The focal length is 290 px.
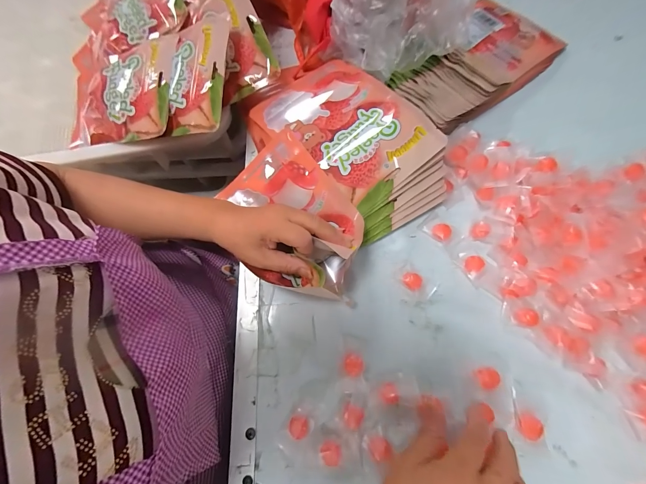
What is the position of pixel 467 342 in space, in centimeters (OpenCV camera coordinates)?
(15.9, 11.1, 32.2)

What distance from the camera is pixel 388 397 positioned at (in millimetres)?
293

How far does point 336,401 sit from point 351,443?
38 mm

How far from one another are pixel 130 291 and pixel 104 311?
0.065 feet

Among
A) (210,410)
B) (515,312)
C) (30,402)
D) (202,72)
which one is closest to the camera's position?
(30,402)

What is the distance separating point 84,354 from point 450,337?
32.7cm

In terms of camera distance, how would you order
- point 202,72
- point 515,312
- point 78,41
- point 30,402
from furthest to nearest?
point 78,41 > point 202,72 > point 515,312 > point 30,402

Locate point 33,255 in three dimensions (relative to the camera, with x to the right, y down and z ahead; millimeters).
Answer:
(-178, 8, 179)

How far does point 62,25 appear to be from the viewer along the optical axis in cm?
50.2

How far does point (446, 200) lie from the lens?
0.375m

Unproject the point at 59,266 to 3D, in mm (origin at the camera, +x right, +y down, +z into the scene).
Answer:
(-171, 16, 190)

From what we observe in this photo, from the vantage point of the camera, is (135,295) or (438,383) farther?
(438,383)

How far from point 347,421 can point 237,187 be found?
0.972ft

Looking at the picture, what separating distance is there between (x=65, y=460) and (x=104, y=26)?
1.852 feet

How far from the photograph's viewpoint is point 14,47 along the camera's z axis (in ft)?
1.624

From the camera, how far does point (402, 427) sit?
0.294m

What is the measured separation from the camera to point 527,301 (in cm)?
32.4

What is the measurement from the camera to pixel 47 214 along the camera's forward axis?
0.214m

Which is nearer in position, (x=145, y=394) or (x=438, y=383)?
(x=145, y=394)

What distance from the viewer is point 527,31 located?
0.439 meters

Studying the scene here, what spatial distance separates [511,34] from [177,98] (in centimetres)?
49.2

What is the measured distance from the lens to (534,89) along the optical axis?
0.442 m

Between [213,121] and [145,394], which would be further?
[213,121]
